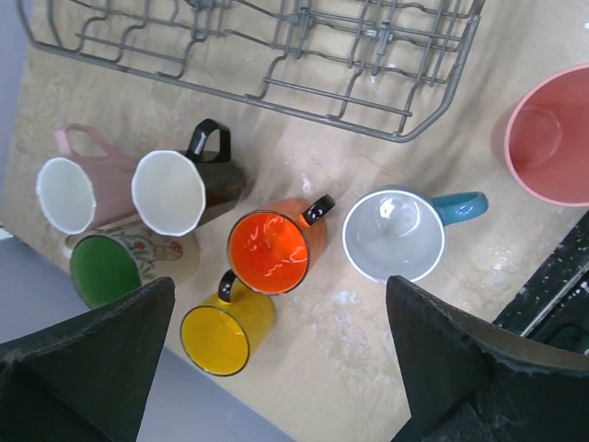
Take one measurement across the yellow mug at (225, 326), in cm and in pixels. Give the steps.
True size ≈ 8.1 cm
Edge pixels: (197, 307), (256, 348)
Apparent size = sqrt((256 - 197)^2 + (348 - 307)^2) = 72 px
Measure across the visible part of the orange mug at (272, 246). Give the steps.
True size ≈ 11.0 cm
Edge pixels: (227, 252), (327, 241)
Apparent size = sqrt((327 - 227)^2 + (252 - 241)^2) = 101 px
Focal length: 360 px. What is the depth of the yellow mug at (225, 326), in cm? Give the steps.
Depth = focal length * true size / apparent size = 360 * 8.1 / 72 = 40.5 cm
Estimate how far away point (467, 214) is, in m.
0.29
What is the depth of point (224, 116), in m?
0.43
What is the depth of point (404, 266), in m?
0.32
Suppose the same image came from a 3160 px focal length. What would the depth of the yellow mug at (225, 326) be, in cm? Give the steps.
Depth = focal length * true size / apparent size = 3160 * 8.1 / 72 = 355.5 cm
